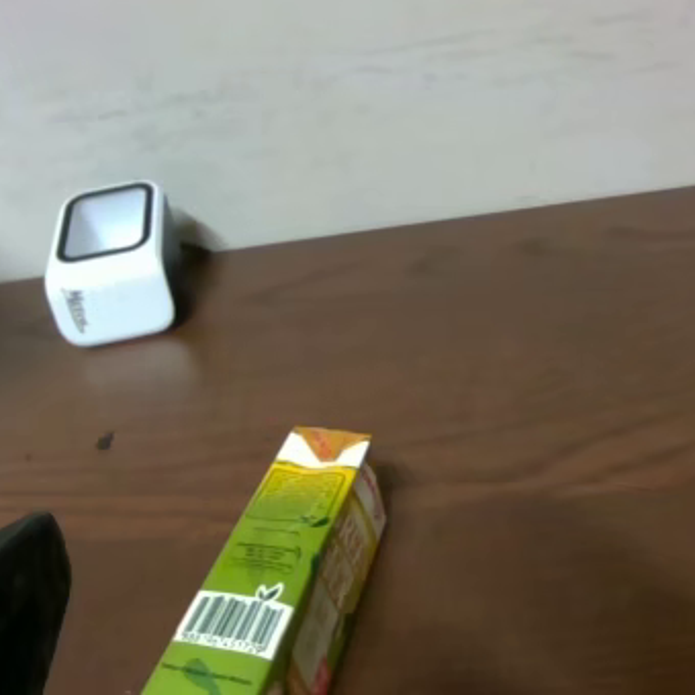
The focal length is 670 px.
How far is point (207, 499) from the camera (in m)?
0.349
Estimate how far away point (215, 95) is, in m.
0.559
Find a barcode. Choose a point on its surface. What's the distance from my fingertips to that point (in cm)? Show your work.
Where the fingertips would meet: at (385, 568), depth ≈ 9.5 cm
Barcode: at (232, 622), depth ≈ 21.7 cm
Forward = object depth - fingertip depth = 21.7 - 9.5 = 12.2 cm
Right of the fingertips ≈ -5.1 cm
Down from the fingertips ≈ 6.3 cm
Total distance = √(forward² + right² + down²) = √(12.2² + (-5.1)² + 6.3²) = 14.6 cm
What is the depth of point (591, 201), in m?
0.599
